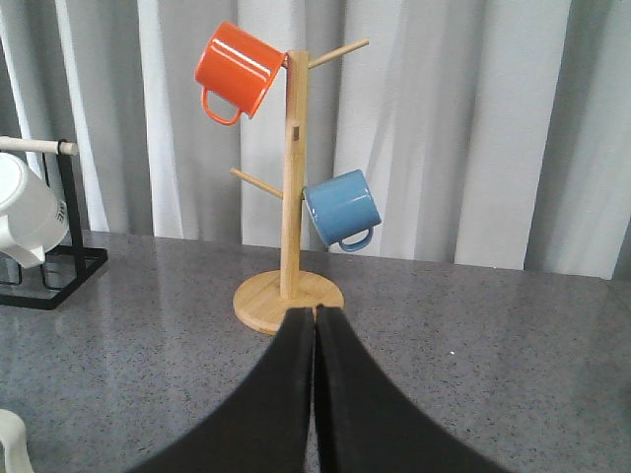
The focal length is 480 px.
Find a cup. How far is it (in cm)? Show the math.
Pixel: (34, 217)
Edges: (34, 172), (34, 265)
Apparent size = 265 - 172 = 93 px
Real size ≈ 9.9 cm
Depth = focal length * real size / apparent size = 480 * 9.9 / 93 = 51.1 cm
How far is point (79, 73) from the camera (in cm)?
65.6
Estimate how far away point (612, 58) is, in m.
0.565
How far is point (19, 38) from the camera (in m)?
0.650
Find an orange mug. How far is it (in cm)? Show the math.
Pixel: (238, 66)
Edges: (200, 59), (265, 95)
Apparent size = sqrt((265 - 200)^2 + (95 - 59)^2) = 74 px
Real size ≈ 6.9 cm
Depth = focal length * real size / apparent size = 480 * 6.9 / 74 = 44.8 cm
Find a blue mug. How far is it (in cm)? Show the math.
Pixel: (340, 204)
Edges: (314, 224), (373, 202)
Apparent size = sqrt((373 - 314)^2 + (224 - 202)^2) = 63 px
Real size ≈ 6.7 cm
Depth = focal length * real size / apparent size = 480 * 6.7 / 63 = 51.0 cm
